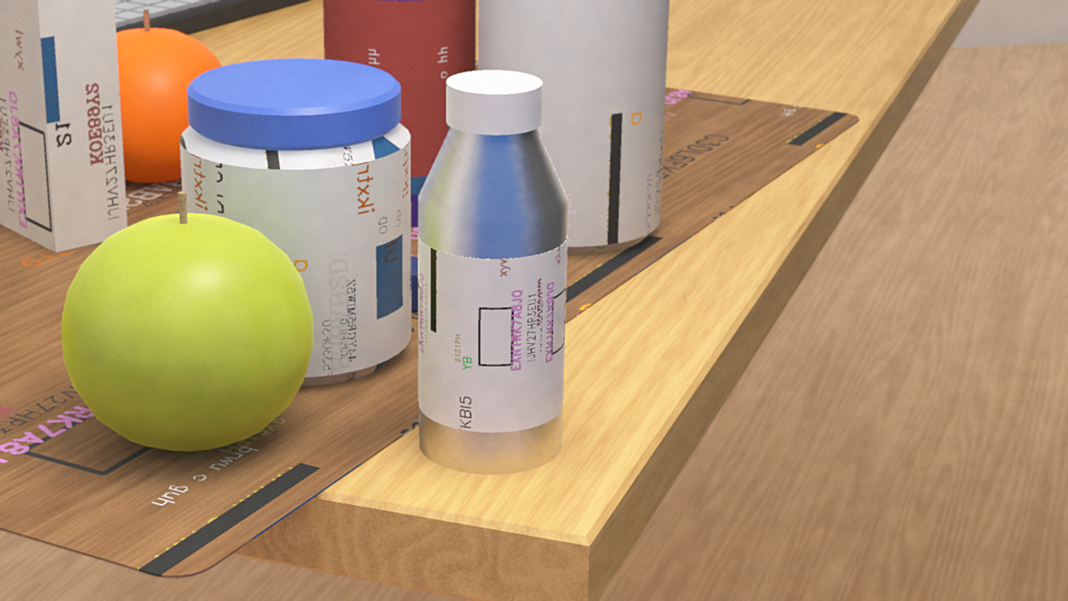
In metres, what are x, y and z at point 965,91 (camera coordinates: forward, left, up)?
(4.067, -0.901, 0.436)

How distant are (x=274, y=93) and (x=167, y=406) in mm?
128

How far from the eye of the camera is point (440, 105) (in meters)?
0.851

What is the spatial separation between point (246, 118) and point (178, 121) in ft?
0.770

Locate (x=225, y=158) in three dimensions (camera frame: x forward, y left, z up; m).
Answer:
(0.667, 0.105, 0.049)

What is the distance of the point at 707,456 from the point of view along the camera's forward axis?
236.4 centimetres

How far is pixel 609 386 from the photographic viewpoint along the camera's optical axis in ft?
2.304

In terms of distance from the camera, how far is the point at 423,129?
0.851 m

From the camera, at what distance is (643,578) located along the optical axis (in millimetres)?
2075

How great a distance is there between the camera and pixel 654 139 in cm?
83.1

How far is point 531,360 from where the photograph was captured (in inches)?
24.50

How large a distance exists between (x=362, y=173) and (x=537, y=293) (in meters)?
0.092

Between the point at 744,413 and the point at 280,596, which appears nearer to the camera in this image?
the point at 280,596

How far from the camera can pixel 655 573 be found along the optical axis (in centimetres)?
208.6

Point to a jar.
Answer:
(314, 192)

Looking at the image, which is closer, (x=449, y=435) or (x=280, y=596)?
(x=449, y=435)

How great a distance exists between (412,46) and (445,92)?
0.027 m

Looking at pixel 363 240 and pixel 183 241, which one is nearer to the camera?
pixel 183 241
